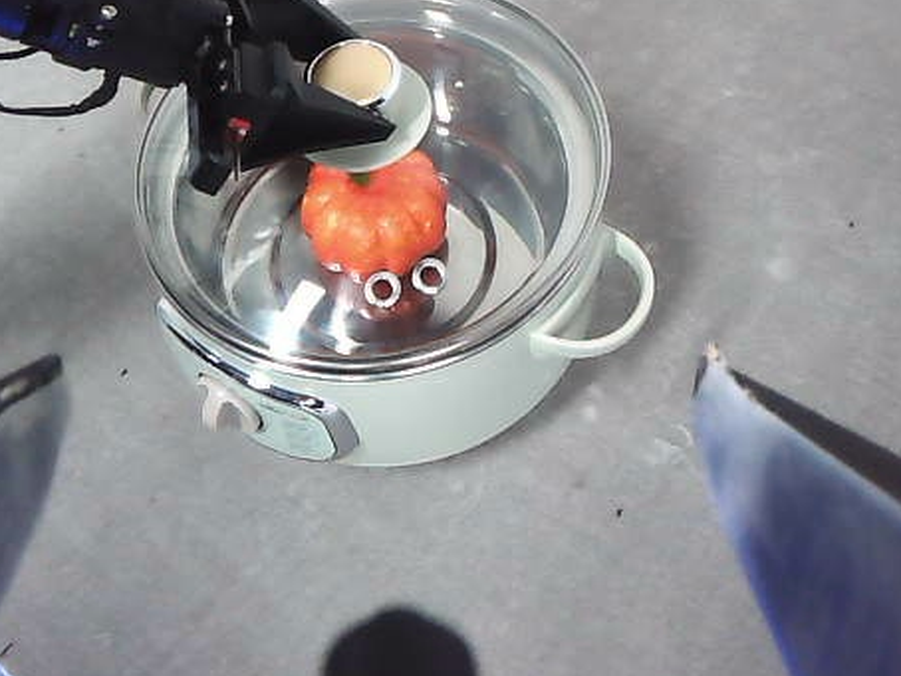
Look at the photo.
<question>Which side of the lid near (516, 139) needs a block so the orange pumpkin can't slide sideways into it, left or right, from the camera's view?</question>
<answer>left</answer>
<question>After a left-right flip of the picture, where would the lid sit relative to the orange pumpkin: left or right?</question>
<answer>left</answer>
